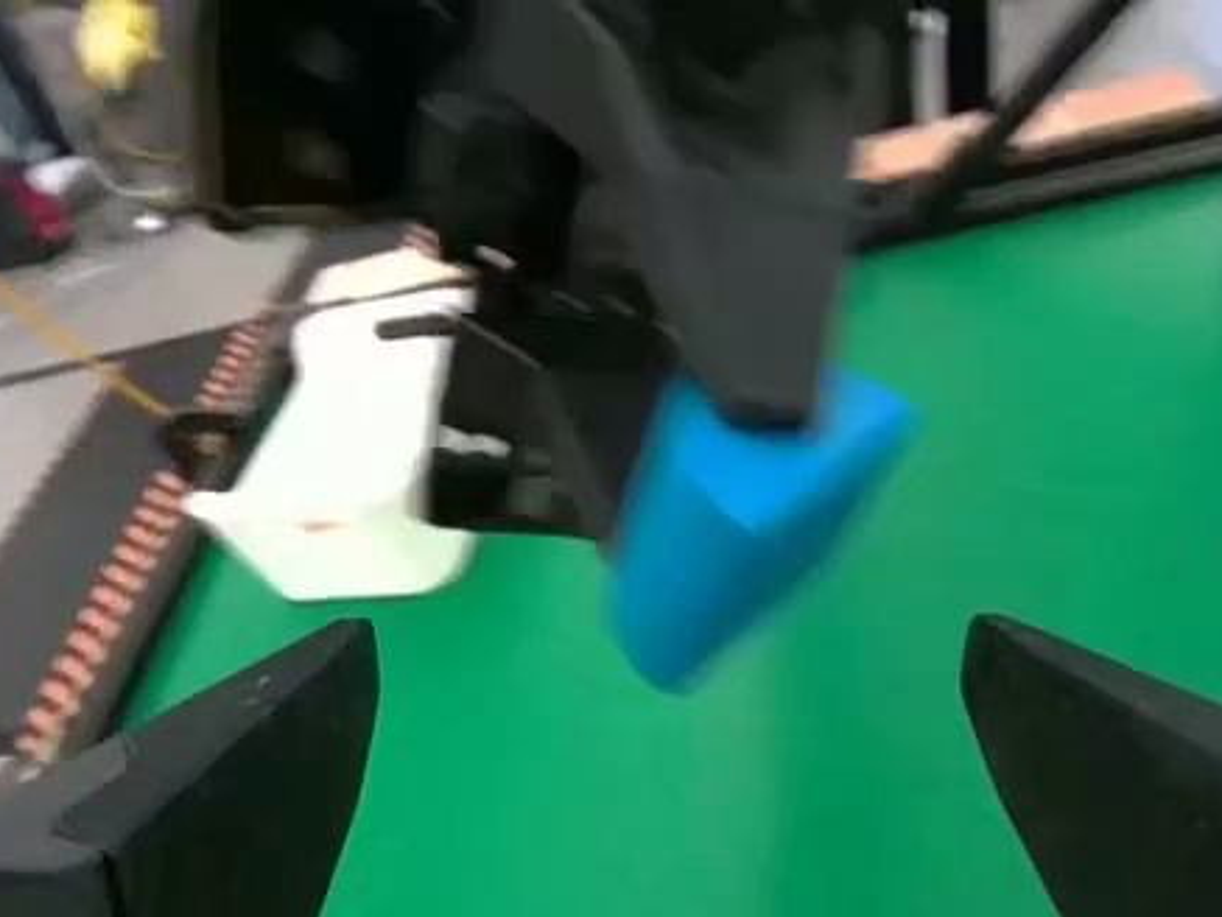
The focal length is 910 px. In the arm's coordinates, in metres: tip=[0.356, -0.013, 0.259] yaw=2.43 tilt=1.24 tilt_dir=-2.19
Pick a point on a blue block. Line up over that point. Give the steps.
Blue block: at (748, 518)
Spot straight below the gripper: (686, 670)
Error right in the picture ≈ 0.012 m
Error up in the picture ≈ -0.006 m (as if seen from straight overhead; perspective puts the point's pixel above the landing spot)
Picture right, in the arm's axes = (cos(yaw), sin(yaw)) = (cos(2.43), sin(2.43)) = (-0.757, 0.653)
Picture up, in the arm's axes = (-sin(yaw), cos(yaw)) = (-0.653, -0.757)
Move = error right × picture right + error up × picture up = 0.012 × (-0.757, 0.653) + (-0.006) × (-0.653, -0.757) = (-0.005, 0.012) m
Goal = tip + move = (0.356, -0.013) + (-0.005, 0.012) = (0.351, -0.001) m
Distance to move = √((-0.005)² + 0.012²) = 0.013 m
Lined up before the move (within 0.02 m)? 0.013 < 0.02, so yes
